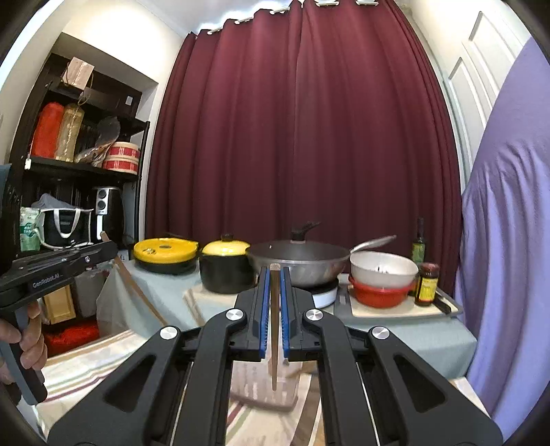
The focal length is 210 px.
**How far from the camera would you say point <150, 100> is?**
1139 mm

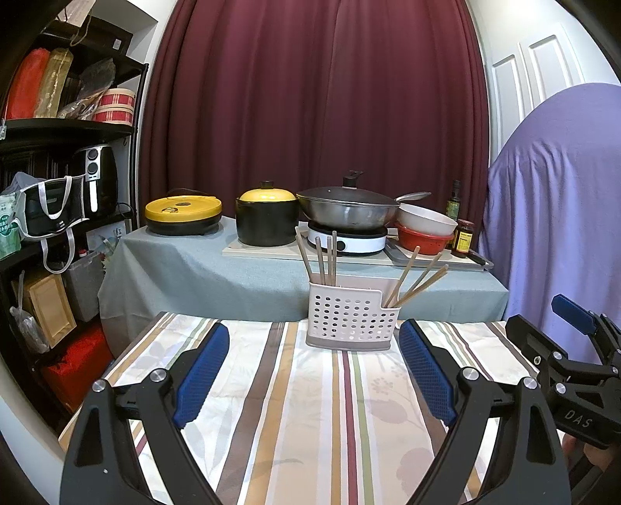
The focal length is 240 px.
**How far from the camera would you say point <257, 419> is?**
299 mm

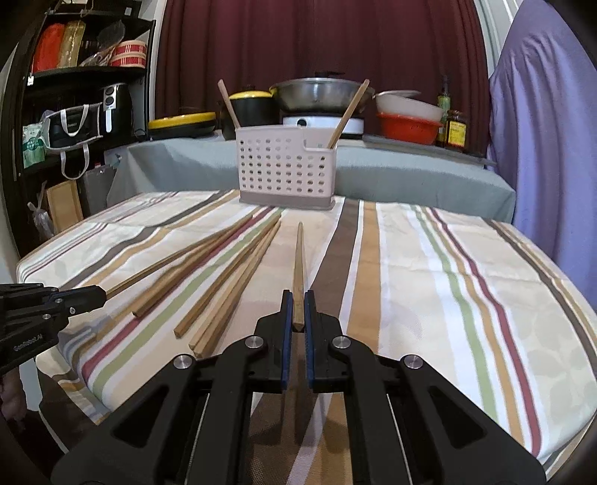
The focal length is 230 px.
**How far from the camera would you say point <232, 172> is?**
590 mm

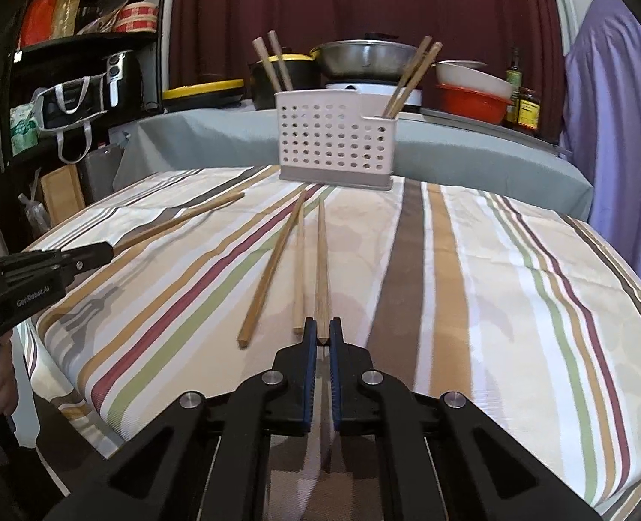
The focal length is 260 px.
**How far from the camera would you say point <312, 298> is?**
174 mm

